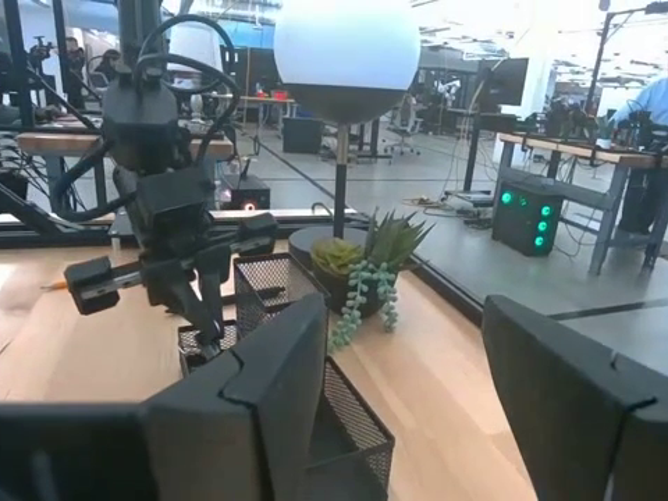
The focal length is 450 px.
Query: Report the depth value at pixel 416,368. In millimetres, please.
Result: 431mm or so.
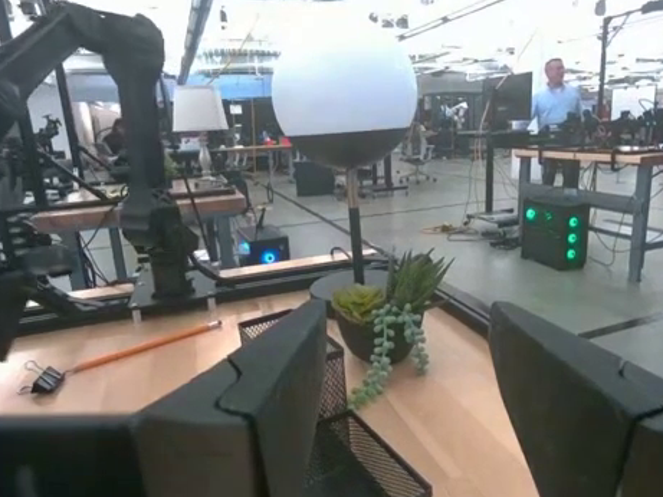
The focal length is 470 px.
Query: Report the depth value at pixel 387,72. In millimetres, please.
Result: 597mm or so.
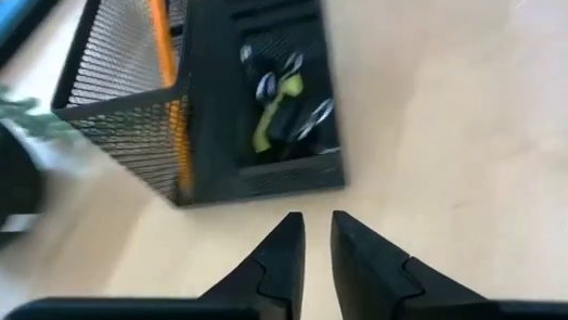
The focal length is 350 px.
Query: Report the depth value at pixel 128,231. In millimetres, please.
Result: 214mm or so.
